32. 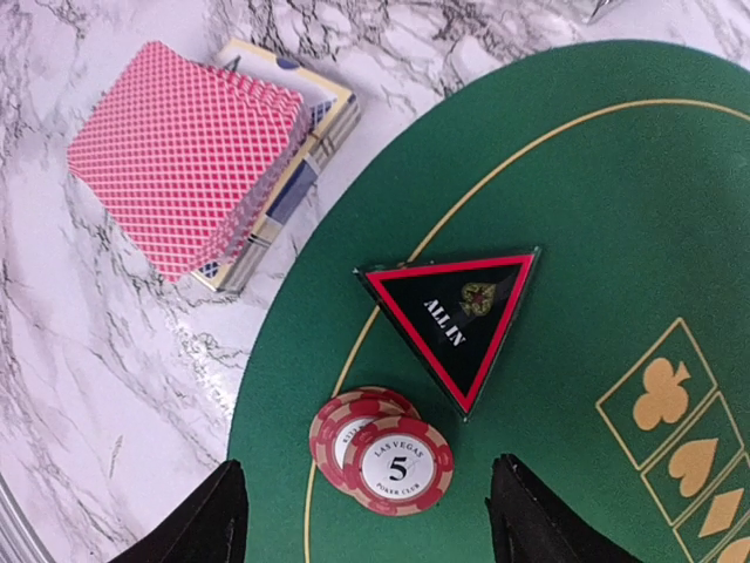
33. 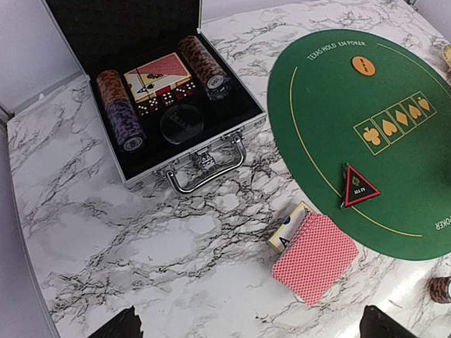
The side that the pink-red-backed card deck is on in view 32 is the left.
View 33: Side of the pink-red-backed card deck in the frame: right.
